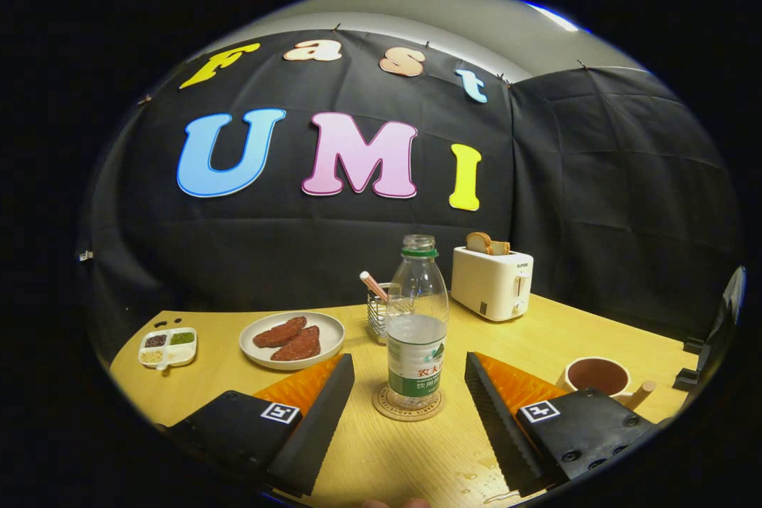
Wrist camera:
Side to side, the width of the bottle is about 56 mm.
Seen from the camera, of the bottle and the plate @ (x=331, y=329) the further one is the plate.
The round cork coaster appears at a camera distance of 209 mm.
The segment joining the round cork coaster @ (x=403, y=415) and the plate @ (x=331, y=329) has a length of 270 mm.
